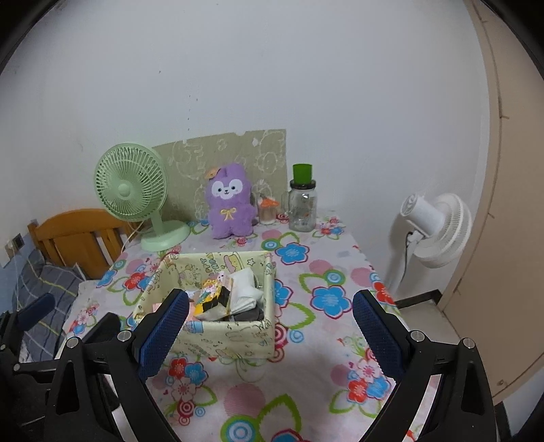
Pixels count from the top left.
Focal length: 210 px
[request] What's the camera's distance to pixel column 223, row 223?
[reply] approx. 22.8 inches
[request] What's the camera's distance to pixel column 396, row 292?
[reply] approx. 41.1 inches
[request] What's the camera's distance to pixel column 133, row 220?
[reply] approx. 19.3 inches
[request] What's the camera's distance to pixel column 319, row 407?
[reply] approx. 7.9 inches
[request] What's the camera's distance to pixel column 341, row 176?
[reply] approx. 26.7 inches
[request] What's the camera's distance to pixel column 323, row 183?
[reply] approx. 27.1 inches
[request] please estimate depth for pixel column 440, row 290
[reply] approx. 42.2 inches
